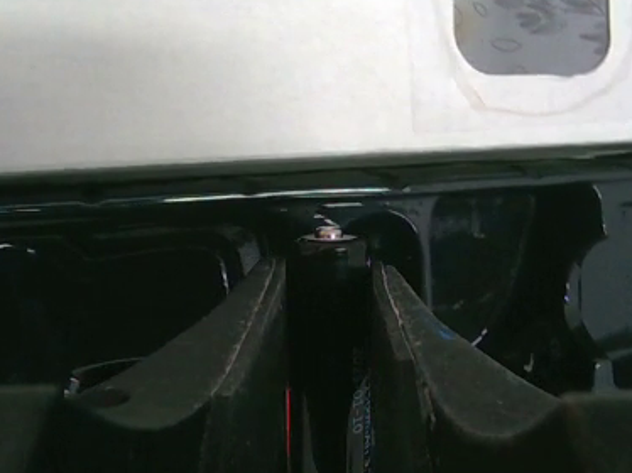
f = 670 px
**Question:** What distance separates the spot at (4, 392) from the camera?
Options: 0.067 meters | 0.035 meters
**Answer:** 0.035 meters

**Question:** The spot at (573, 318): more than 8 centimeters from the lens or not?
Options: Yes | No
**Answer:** Yes

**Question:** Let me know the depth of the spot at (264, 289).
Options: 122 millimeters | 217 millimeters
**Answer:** 122 millimeters

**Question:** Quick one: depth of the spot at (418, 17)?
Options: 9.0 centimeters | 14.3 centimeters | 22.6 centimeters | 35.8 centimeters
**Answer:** 14.3 centimeters

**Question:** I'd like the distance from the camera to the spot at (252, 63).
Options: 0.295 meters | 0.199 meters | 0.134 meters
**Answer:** 0.134 meters

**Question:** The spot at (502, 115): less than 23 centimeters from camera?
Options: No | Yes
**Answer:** Yes

